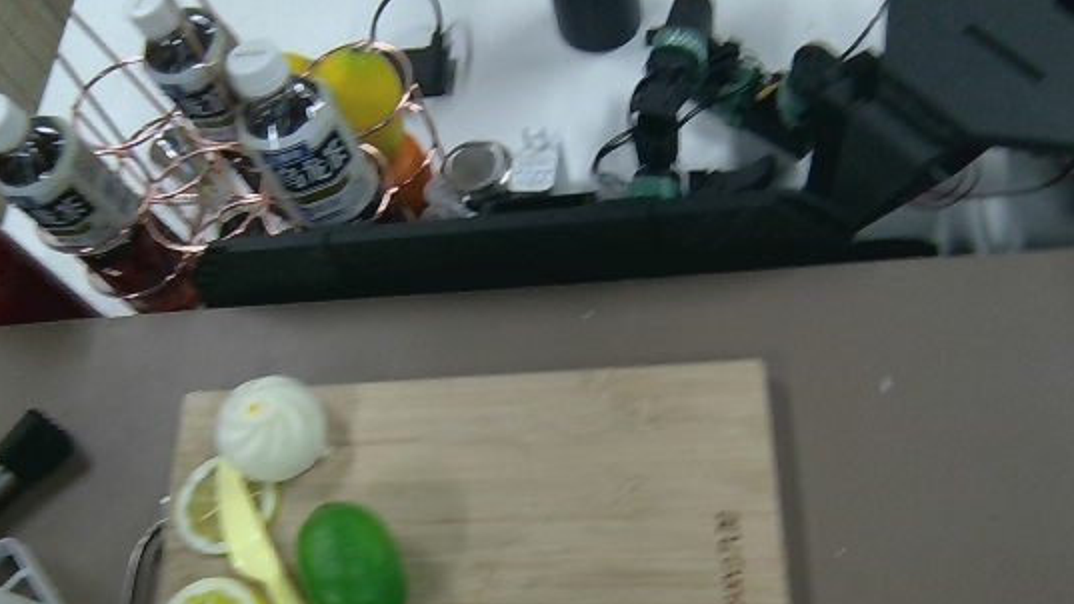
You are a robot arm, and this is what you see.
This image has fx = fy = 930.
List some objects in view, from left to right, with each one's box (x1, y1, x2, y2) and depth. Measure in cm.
1. lemon slice: [172, 456, 278, 556], 51.7 cm
2. white garlic bulb: [214, 374, 326, 482], 48.8 cm
3. bottle with white cap: [226, 40, 380, 224], 55.5 cm
4. yellow lemon: [312, 46, 404, 160], 62.3 cm

